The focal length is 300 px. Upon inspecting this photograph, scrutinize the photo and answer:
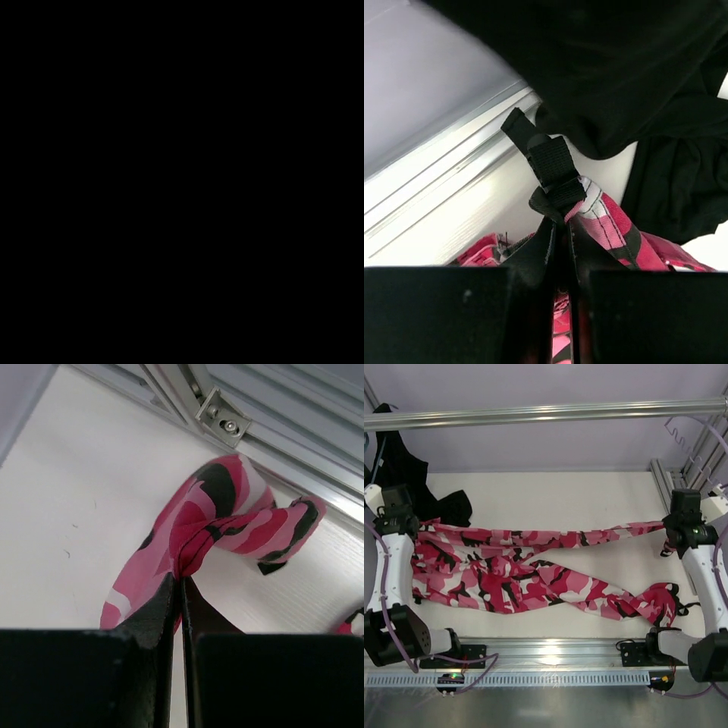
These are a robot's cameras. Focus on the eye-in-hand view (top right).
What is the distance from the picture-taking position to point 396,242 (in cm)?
33.8

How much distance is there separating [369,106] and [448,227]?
15.1cm

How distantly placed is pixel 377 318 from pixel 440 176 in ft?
0.974

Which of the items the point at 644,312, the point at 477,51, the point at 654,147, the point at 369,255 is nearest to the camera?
the point at 644,312

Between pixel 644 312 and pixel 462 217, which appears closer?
pixel 644 312

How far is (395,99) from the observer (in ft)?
0.886

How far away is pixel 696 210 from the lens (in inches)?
13.29

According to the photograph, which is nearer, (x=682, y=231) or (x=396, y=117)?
(x=396, y=117)

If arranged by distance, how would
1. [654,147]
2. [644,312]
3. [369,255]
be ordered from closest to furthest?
[644,312] < [369,255] < [654,147]

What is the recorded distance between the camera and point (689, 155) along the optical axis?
34.0 centimetres

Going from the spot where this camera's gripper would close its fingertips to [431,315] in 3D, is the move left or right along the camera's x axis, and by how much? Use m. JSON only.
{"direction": "left", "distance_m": 0.020}

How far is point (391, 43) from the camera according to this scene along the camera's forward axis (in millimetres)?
206

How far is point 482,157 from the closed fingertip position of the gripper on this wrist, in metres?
0.190

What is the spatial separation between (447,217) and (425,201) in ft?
0.140

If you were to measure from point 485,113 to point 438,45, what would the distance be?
0.413ft

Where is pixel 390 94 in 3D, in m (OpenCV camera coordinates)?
(-0.131, -0.074, 0.259)

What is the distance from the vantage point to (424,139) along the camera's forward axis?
35.8cm

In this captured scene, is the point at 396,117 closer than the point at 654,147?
Yes

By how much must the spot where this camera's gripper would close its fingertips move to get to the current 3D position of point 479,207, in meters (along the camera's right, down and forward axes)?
(-0.084, 0.010, 0.202)

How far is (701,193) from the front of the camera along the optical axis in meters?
0.342

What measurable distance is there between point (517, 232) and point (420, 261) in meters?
0.113

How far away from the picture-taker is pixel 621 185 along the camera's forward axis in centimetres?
35.7

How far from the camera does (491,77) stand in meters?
0.337

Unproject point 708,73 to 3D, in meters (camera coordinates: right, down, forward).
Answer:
(0.183, -0.123, 0.323)

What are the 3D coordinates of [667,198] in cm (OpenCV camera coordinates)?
(14.3, 2.0, 34.1)

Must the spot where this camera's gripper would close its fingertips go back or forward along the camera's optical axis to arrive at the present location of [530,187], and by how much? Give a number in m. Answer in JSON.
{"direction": "forward", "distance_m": 0.206}

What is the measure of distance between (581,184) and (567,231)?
2.1 centimetres
